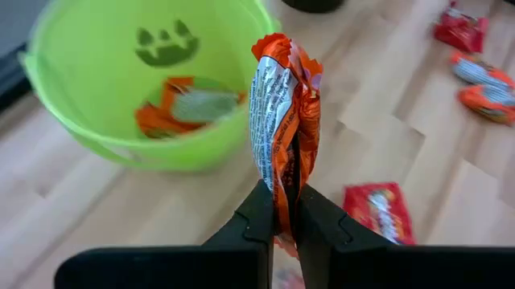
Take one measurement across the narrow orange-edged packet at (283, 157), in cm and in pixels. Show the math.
Real size: about 7.2 cm
Opposite edges: (280, 244), (288, 37)
Size in the image = sqrt((288 - 280)^2 + (244 - 37)^2) = 207 px
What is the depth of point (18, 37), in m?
0.302
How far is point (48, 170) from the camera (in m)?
0.239
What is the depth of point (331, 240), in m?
0.063
